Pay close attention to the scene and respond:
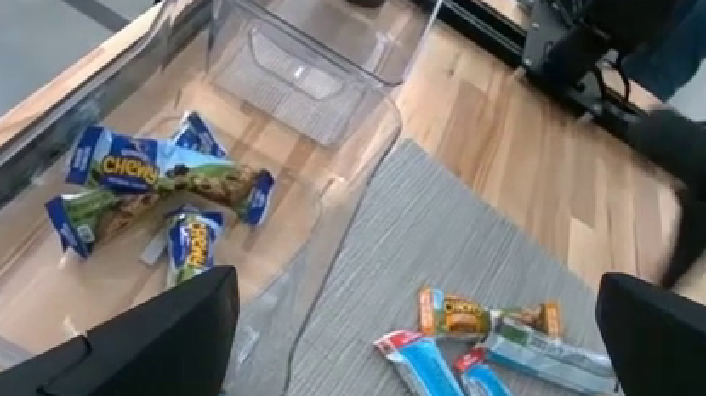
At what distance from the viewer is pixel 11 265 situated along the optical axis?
324 mm

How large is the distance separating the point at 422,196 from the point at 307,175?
0.11m

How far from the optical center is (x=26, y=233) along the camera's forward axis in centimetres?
33.7

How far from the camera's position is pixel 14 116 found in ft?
1.24

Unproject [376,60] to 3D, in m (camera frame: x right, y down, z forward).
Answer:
(0.026, -0.149, 0.598)

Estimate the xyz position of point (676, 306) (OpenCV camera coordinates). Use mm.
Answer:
(51, 17, 84)

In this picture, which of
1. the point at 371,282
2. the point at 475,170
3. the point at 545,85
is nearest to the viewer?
the point at 371,282

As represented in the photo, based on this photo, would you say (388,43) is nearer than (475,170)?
No

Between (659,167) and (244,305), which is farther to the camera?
(244,305)

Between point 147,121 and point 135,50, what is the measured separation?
5.8 centimetres

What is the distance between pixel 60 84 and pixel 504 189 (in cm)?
40.6

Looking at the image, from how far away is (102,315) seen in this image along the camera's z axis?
33.0cm

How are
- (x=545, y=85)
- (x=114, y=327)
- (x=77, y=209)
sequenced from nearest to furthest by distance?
(x=114, y=327) → (x=77, y=209) → (x=545, y=85)

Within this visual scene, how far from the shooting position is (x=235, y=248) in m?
0.39

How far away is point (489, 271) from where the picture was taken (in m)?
0.48

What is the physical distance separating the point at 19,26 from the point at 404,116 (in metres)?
1.41

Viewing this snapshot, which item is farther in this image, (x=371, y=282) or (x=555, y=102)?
(x=555, y=102)

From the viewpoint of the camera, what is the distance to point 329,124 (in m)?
0.46

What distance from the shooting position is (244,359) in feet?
1.15

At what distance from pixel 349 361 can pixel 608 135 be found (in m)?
0.53

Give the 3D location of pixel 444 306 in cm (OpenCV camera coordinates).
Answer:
(7.4, 8.7, 43.7)

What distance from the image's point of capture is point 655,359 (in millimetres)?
85

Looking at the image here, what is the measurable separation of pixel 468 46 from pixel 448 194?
27.3cm
